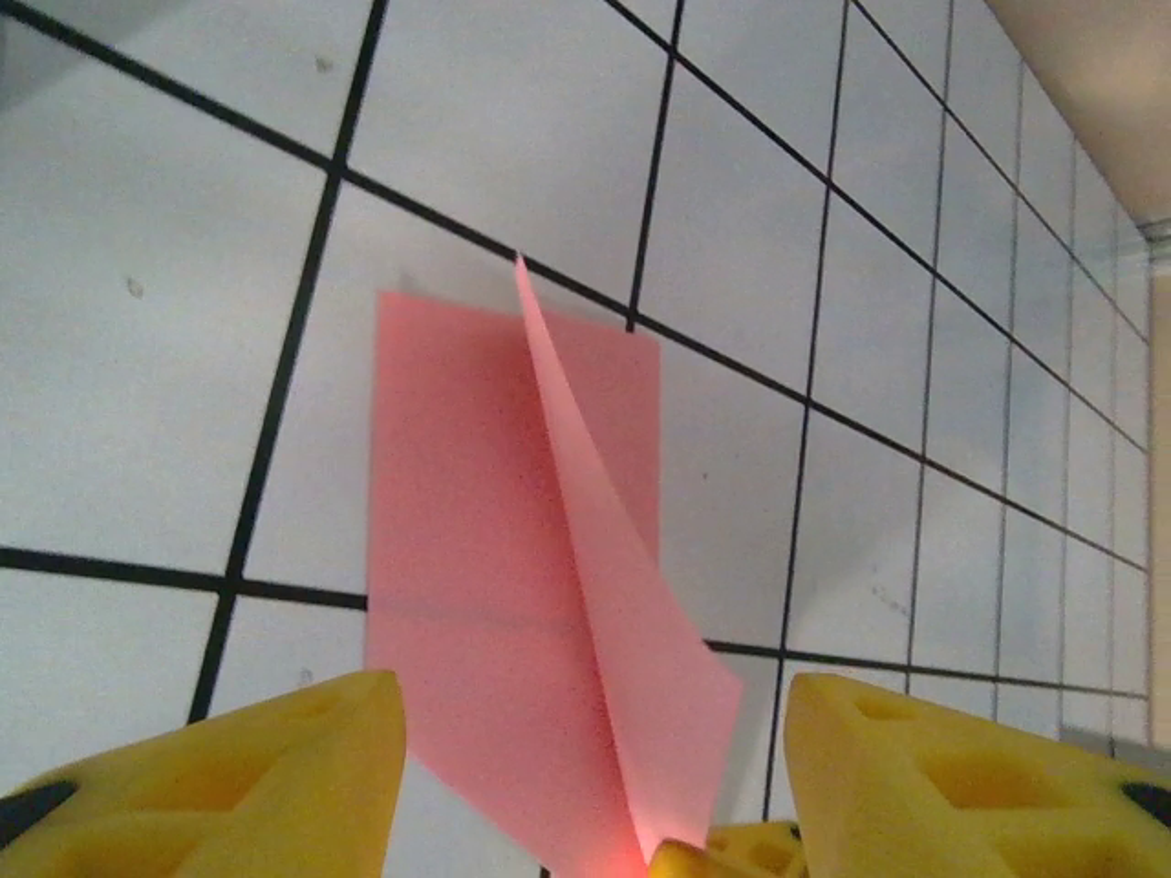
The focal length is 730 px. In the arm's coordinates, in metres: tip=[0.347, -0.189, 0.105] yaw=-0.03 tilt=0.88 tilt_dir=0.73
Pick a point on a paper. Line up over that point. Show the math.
Paper: at (485, 586)
Going straight down, the gripper lands at: (314, 624)
Gap right in the image ≈ 0.046 m
Gap up in the image ≈ 0.005 m
Image right, in the arm's axes = (cos(yaw), sin(yaw)) = (cos(-0.03), sin(-0.03)) = (1.000, -0.030)
Image up, in the arm's axes = (-sin(yaw), cos(yaw)) = (0.030, 1.000)
Move = gap right · image right + gap up · image up = 0.046 · (1.000, -0.030) + 0.005 · (0.030, 1.000) = (0.046, 0.004) m
Goal = tip + move = (0.347, -0.189) + (0.046, 0.004) = (0.393, -0.185) m
Length of the move = √(0.046² + 0.004²) = 0.046 m
Lined up before moving (within 0.02 m)? 0.046 ≥ 0.02, so no
